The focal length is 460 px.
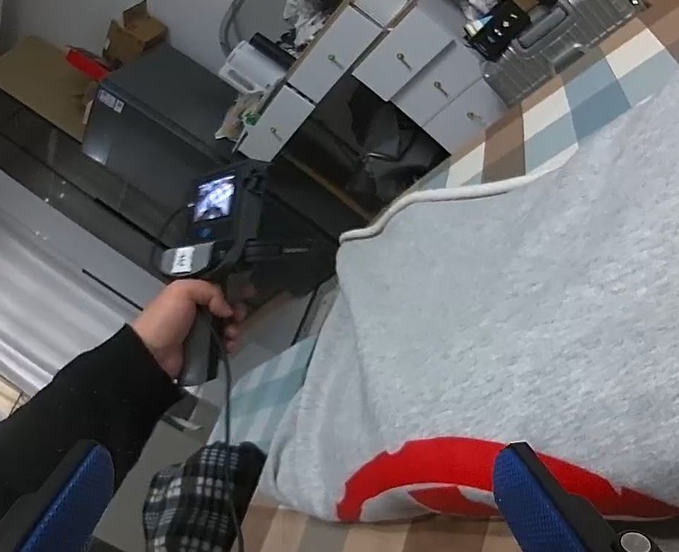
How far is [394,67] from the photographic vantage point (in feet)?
4.479

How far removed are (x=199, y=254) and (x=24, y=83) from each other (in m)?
2.550

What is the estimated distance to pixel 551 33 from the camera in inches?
36.20

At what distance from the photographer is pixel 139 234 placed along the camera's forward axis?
2.543 m

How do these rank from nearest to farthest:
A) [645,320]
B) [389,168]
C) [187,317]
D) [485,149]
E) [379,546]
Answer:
[645,320], [379,546], [187,317], [485,149], [389,168]

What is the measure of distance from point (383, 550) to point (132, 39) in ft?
7.491

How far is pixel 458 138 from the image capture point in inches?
59.05

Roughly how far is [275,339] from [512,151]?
6.387ft

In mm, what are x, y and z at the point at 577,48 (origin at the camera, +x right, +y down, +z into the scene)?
(594, -569, 918)

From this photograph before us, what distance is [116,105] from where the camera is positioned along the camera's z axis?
5.729ft

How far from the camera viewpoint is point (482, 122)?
4.675 feet

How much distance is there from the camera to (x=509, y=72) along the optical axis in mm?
1043

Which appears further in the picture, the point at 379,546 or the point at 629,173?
the point at 379,546

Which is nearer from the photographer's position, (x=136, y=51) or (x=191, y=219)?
(x=191, y=219)

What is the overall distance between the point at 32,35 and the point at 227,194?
8.957 ft

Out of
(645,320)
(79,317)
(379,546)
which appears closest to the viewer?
(645,320)

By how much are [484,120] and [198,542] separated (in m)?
1.432

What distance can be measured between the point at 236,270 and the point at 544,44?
3.283 feet

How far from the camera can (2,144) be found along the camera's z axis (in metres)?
2.249

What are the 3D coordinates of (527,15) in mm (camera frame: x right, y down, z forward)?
(480, -658, 945)

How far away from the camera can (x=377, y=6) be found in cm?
125.8

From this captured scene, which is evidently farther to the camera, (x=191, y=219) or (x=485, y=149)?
(x=485, y=149)

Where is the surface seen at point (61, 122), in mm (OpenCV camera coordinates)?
(-1481, -868, 2044)
